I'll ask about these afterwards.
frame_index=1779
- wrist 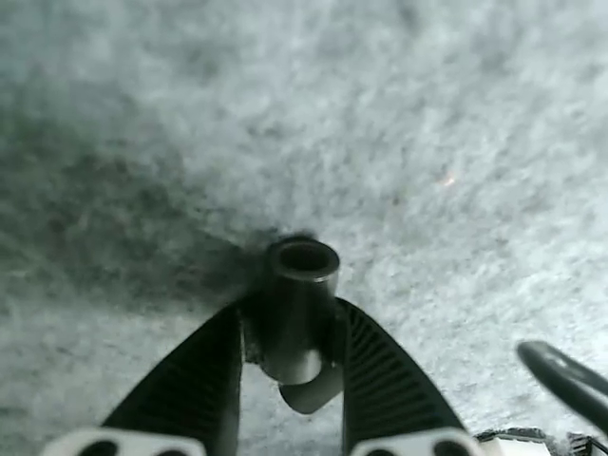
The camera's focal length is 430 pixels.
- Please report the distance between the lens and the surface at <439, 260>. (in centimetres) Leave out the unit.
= 11.8
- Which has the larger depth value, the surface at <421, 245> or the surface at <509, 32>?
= surface at <421, 245>
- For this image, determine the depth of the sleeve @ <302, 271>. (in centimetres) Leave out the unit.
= 9.6
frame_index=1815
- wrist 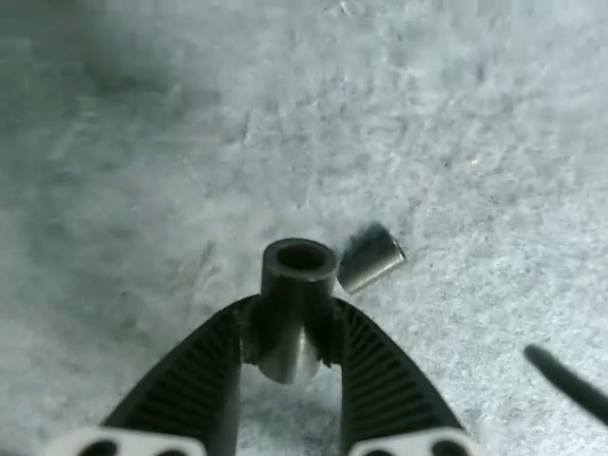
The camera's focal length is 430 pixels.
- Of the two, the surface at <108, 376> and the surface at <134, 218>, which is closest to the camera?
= surface at <134, 218>
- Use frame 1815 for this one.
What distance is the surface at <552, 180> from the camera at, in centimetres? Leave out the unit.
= 20.4
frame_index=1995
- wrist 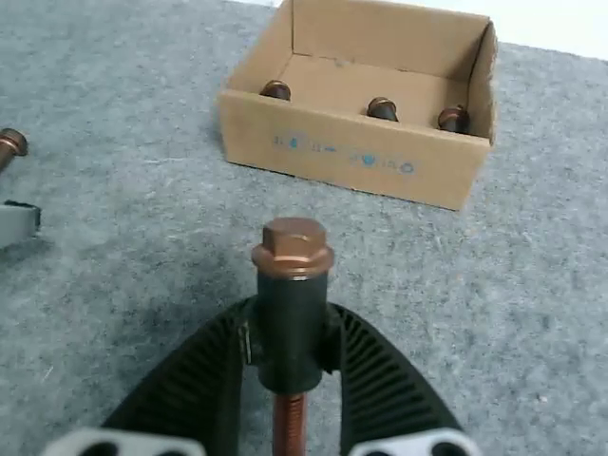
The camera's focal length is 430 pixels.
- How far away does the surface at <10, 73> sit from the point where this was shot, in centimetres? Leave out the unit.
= 33.9
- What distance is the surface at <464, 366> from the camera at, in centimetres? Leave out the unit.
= 19.3
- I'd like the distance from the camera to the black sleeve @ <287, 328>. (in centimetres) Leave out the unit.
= 10.9
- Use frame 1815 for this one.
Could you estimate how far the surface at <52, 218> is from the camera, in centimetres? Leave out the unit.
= 22.3
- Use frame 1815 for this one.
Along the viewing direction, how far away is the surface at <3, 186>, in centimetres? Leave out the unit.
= 21.8
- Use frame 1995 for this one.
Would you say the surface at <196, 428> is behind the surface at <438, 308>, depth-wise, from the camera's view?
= No
